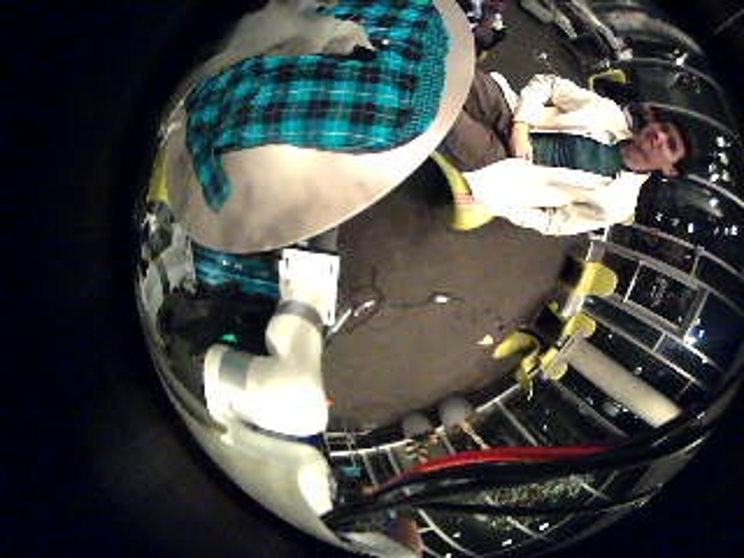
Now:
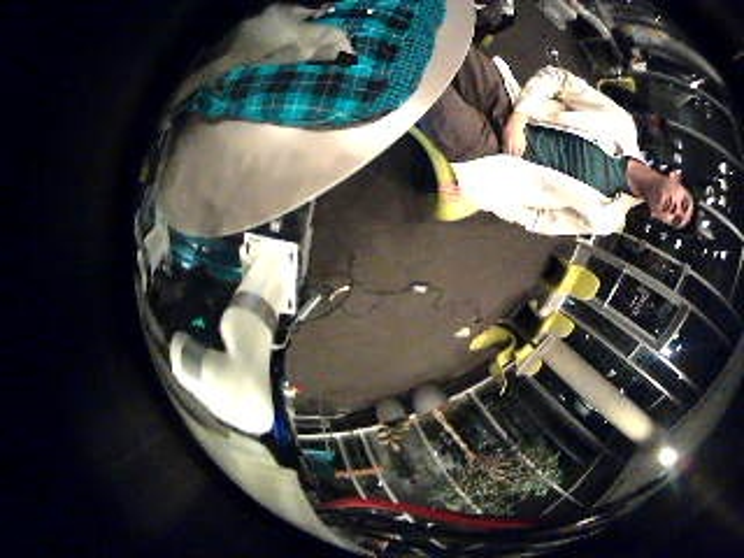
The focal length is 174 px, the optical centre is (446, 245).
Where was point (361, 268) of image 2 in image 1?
[384, 283]
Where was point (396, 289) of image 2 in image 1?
[418, 301]
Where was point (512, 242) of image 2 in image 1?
[528, 247]
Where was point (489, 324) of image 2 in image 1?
[511, 330]
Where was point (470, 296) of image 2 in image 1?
[491, 303]
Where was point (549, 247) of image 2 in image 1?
[564, 248]
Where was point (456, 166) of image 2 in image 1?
[469, 176]
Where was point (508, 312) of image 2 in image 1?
[529, 317]
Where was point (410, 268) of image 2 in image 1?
[431, 280]
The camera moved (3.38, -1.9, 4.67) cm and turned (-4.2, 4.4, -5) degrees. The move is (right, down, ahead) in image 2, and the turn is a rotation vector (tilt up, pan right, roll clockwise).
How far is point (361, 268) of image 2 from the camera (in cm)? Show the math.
In image 1: (384, 283)
Lens distortion: small
Corrected for the turn = (384, 283) rotated by (4.2, -4.4, 5) degrees = (367, 265)
Parallax in x = 367 - 361 = 6 px, too small to triangulate
Depth ≈ 109.3 cm
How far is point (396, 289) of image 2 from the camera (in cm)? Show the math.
In image 1: (418, 301)
Lens distortion: small
Corrected for the turn = (418, 301) rotated by (4.2, -4.4, 5) degrees = (401, 285)
Parallax in x = 401 - 396 = 5 px, too small to triangulate
Depth ≈ 129.3 cm
